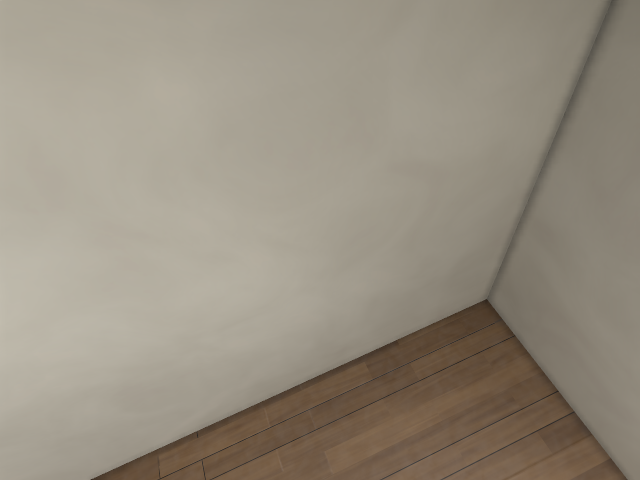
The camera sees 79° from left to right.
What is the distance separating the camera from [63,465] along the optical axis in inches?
58.49

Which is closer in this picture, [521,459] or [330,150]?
[330,150]

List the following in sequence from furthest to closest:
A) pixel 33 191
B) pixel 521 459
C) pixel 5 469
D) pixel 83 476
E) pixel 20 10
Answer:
pixel 83 476 > pixel 521 459 > pixel 5 469 > pixel 33 191 > pixel 20 10

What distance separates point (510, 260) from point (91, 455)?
1.829m

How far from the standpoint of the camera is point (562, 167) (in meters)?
1.149

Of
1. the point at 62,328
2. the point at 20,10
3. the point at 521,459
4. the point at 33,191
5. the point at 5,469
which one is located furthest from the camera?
the point at 521,459

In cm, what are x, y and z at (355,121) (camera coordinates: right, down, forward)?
(7.4, -24.8, 81.8)

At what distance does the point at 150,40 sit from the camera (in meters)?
0.569

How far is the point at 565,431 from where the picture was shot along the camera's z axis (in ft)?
5.076

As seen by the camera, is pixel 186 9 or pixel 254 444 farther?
pixel 254 444

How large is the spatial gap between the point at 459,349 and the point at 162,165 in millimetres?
1561

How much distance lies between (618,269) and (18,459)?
198.7 cm

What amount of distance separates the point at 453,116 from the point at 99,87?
28.61 inches

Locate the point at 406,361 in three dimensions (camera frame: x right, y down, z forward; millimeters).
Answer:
(398, 559, 1798)

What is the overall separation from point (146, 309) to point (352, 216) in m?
0.587

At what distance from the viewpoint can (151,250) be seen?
86.4 centimetres

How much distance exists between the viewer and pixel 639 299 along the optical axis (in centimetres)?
107.4

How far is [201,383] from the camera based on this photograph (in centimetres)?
142.4

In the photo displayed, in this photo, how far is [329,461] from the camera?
5.253ft

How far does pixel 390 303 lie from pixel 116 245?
103.5 centimetres

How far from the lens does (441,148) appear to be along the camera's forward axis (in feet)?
3.224

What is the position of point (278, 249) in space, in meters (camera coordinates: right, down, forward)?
(-0.109, 0.025, 1.030)

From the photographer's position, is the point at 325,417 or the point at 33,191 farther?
the point at 325,417
